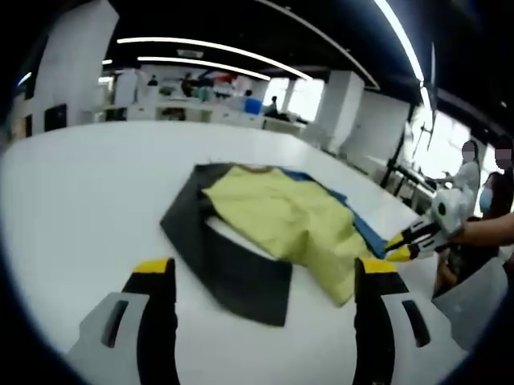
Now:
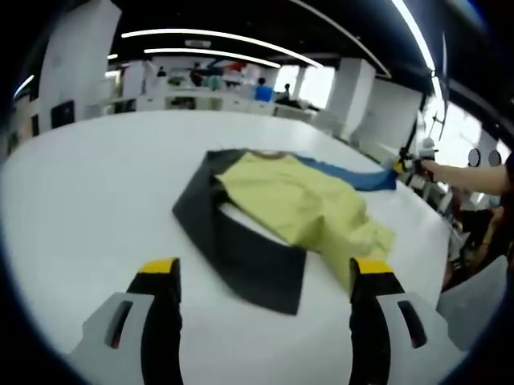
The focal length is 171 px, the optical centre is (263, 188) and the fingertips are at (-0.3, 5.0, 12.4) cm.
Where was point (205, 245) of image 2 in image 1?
[192, 258]
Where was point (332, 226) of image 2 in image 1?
[318, 240]
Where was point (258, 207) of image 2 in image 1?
[244, 221]
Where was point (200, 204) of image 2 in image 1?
[187, 217]
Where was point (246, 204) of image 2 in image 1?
[233, 218]
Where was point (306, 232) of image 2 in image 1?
[292, 246]
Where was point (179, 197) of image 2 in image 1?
[167, 210]
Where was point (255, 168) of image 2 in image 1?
[242, 182]
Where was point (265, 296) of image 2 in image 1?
[253, 308]
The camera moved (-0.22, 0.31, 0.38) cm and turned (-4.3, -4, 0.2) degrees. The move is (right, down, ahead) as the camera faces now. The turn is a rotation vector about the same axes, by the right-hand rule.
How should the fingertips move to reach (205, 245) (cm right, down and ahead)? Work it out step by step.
Match in image 1: (192, 258)
Lens distortion: too large to triangulate
Depth by eye ≈ 17.7 cm
Right of the camera ≈ -6.6 cm
Down from the camera ≈ 6.4 cm
Offset = (right, down, depth) - fingertips = (-6.6, 6.4, 17.7) - (-0.3, 5.0, 12.4) = (-6.3, 1.4, 5.3) cm
Between the fingers? no
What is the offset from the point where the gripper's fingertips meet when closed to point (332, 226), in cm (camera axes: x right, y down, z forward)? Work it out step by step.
Match in image 1: (318, 240)
Lens distortion: small
Corrected for the turn = (318, 240) rotated by (4.3, 4, -0.2) degrees = (330, 227)
Parallax in x = 330 - 332 = -2 px, too small to triangulate
Depth by eye ≈ 19.3 cm
Right of the camera ≈ 8.4 cm
Down from the camera ≈ 4.7 cm
Offset = (right, down, depth) - fingertips = (8.4, 4.7, 19.3) - (-0.3, 5.0, 12.4) = (8.7, -0.3, 6.9) cm
Between the fingers? no
